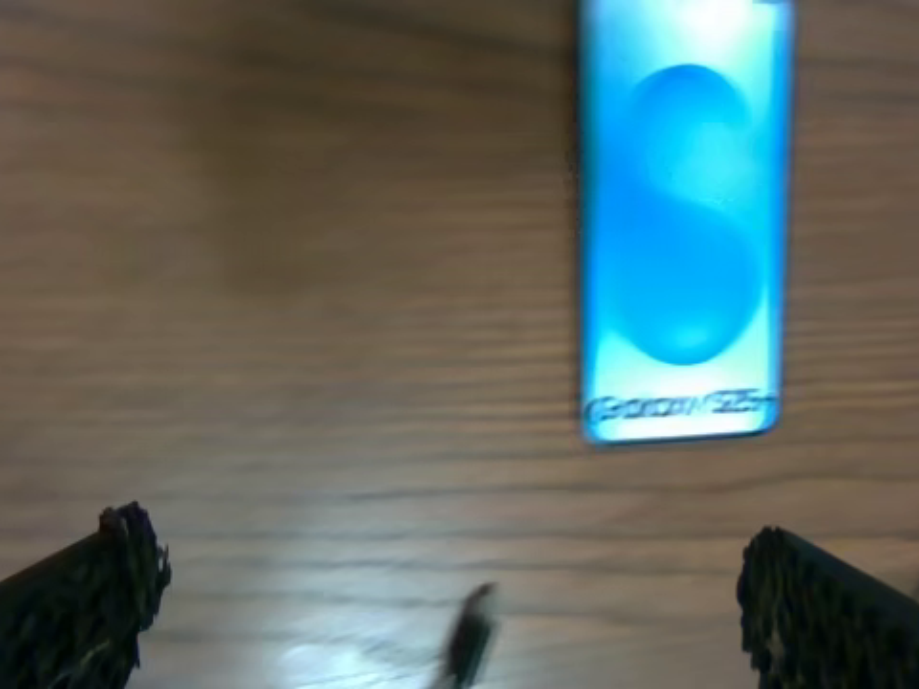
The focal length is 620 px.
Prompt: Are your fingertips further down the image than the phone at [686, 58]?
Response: yes

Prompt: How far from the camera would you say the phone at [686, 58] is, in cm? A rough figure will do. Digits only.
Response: 20

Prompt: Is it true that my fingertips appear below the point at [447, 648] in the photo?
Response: no

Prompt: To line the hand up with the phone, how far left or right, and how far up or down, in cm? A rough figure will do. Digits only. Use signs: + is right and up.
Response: +8, +7

